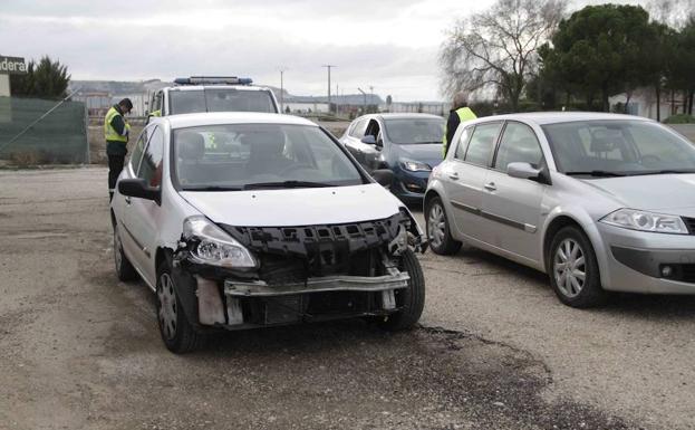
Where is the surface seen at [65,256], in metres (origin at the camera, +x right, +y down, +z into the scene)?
(-3.17, 0.46, 8.30)

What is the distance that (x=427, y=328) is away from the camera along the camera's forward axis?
18.0 feet

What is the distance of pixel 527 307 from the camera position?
6.04 meters

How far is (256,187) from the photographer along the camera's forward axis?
538 cm

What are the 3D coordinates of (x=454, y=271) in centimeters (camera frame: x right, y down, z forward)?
(107, 57, 740)

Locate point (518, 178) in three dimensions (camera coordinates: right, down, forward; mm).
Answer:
(1548, -334, 6699)

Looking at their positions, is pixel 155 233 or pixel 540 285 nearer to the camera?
pixel 155 233

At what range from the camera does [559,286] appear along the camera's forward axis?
20.0 ft

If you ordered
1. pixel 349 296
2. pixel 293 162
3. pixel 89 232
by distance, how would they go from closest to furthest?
pixel 349 296 < pixel 293 162 < pixel 89 232

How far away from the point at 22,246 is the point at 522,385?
671cm

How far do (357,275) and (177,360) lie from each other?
131cm

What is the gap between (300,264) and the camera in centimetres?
467

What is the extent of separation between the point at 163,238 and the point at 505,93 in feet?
186

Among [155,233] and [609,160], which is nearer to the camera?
[155,233]

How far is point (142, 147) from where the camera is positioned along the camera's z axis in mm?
6758

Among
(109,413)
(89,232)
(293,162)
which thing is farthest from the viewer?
(89,232)

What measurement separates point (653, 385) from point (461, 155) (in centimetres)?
411

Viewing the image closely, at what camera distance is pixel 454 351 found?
4996mm

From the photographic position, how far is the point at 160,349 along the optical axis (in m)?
5.11

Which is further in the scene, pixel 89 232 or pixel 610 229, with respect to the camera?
pixel 89 232

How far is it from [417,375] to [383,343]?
0.65 m

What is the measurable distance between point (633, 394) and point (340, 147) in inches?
120

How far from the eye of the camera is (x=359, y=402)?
417 cm
